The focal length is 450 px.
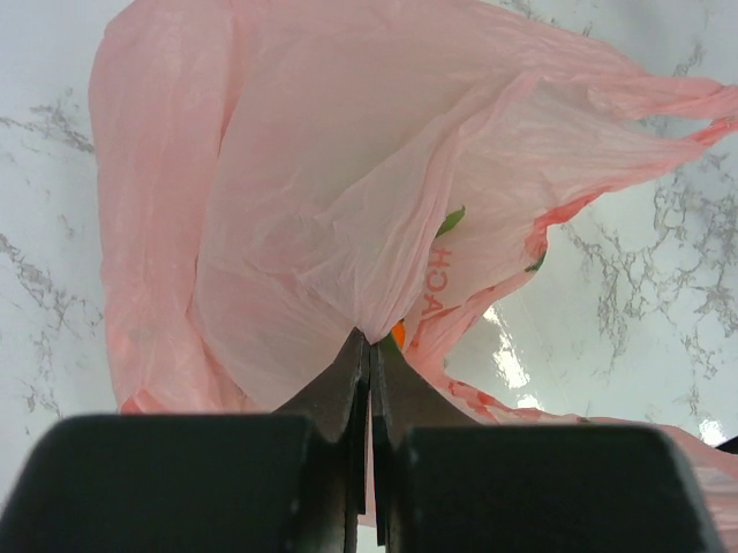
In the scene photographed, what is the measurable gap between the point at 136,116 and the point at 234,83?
62 millimetres

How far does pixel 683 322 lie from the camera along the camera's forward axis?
0.365m

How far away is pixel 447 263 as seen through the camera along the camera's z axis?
32.4 centimetres

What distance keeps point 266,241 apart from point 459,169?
0.454ft

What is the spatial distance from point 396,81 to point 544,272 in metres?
0.184

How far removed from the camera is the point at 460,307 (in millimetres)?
319

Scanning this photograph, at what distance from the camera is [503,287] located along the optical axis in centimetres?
31.3

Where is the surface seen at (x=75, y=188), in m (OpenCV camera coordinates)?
(-0.220, -0.066, 0.329)

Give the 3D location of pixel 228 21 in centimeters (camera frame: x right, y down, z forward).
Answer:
(-9.0, -15.7, 27.4)

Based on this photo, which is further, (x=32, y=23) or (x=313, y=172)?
(x=32, y=23)

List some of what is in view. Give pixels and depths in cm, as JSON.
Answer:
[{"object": "marble table", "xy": [46, 173], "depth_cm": 32.7}, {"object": "pink plastic bag", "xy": [324, 173], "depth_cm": 28.5}]

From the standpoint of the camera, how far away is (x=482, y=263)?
0.318 metres

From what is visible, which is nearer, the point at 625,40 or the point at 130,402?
the point at 130,402

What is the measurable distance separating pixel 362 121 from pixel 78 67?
21.8 cm

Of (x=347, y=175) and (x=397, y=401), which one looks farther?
(x=347, y=175)

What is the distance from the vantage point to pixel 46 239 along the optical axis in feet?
1.079

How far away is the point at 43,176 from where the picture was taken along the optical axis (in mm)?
327

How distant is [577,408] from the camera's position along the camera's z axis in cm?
36.2
